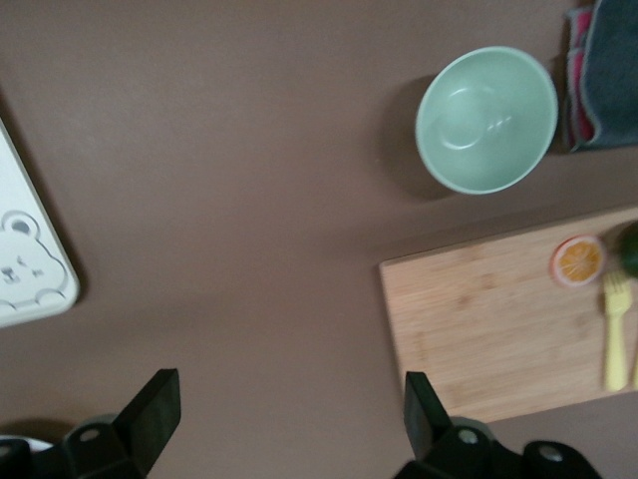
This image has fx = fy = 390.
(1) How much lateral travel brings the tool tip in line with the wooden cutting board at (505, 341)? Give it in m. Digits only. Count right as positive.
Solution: +0.226
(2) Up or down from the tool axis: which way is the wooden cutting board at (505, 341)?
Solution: down
